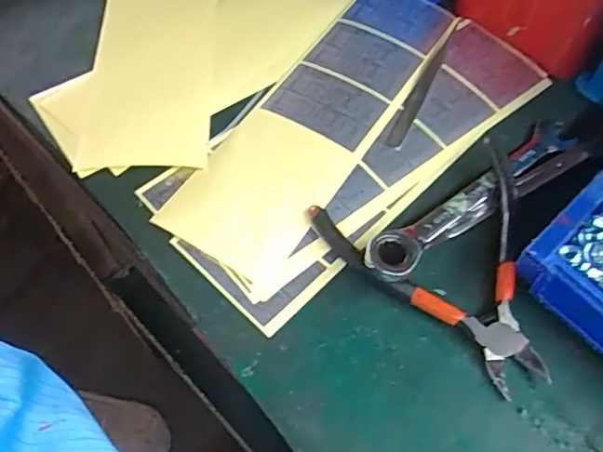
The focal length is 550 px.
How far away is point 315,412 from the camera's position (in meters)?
0.279

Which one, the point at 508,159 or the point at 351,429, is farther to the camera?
the point at 508,159

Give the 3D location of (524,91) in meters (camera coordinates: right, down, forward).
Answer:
(0.163, -0.098, 0.401)

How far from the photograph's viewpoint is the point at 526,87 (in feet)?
1.322

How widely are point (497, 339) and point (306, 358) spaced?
0.337 feet

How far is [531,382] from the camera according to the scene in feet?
0.949

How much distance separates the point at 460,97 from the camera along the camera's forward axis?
0.392m

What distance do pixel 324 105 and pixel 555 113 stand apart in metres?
0.166

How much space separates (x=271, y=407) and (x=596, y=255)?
187 millimetres

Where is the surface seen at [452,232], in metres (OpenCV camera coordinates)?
(0.092, 0.004, 0.333)

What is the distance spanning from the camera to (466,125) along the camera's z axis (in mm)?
380

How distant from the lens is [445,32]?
0.421 m

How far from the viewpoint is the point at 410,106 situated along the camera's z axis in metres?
0.382

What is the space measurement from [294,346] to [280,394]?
28 millimetres

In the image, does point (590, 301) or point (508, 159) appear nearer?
point (590, 301)

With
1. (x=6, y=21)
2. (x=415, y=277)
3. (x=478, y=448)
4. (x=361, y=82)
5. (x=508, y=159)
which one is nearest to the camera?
(x=478, y=448)

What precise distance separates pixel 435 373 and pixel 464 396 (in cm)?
1.8

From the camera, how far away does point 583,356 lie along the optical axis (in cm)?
29.7

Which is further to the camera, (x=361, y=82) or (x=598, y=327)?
(x=361, y=82)

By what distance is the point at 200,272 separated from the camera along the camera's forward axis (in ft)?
1.050

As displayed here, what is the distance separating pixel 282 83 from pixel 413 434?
0.251 metres

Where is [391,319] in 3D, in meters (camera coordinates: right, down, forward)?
(0.051, 0.053, 0.311)

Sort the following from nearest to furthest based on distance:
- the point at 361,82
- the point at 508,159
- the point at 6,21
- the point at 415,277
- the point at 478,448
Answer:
the point at 478,448
the point at 415,277
the point at 508,159
the point at 361,82
the point at 6,21
